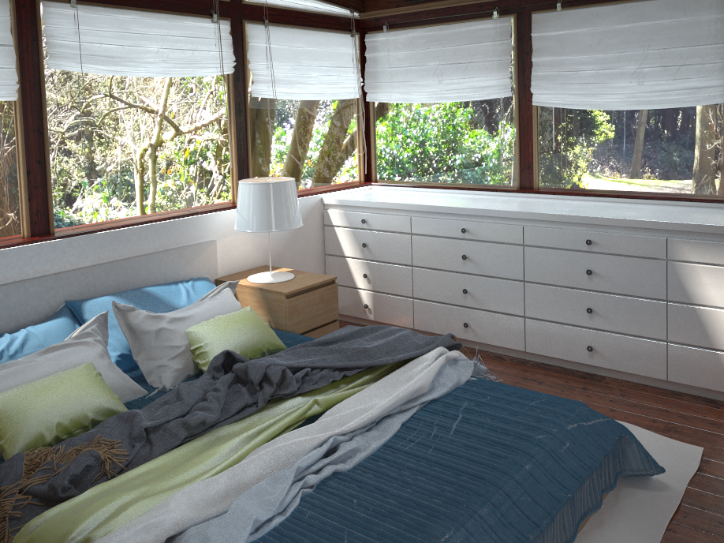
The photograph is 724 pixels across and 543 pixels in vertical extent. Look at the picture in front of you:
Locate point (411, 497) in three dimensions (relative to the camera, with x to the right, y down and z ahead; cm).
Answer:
(15, 68, 225)

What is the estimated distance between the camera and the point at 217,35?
13.5 feet

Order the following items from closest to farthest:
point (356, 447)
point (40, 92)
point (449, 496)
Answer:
point (449, 496) < point (356, 447) < point (40, 92)

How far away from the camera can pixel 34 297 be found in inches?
130

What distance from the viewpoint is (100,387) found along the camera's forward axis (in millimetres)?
2792

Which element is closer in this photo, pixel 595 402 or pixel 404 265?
pixel 595 402

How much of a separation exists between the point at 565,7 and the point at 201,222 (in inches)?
105

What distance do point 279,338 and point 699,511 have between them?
204 centimetres

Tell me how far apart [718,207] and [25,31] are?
12.4ft

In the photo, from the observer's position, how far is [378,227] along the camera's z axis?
4622 mm

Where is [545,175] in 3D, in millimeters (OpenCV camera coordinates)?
(1228, -639, 4572)

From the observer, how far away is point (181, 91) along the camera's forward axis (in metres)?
3.99

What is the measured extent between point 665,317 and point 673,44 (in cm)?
156

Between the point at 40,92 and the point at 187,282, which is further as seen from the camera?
the point at 187,282

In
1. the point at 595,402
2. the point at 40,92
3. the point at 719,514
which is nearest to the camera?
the point at 719,514

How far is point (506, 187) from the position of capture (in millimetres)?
4766

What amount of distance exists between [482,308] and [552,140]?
122 cm

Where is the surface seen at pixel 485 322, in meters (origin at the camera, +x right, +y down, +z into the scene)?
(0.75, 0.30, 4.27)

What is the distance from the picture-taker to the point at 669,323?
360cm

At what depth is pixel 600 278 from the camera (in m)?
3.76

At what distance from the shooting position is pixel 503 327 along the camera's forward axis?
4.20m

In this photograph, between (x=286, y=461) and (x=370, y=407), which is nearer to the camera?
(x=286, y=461)

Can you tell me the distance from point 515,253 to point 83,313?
7.70 feet
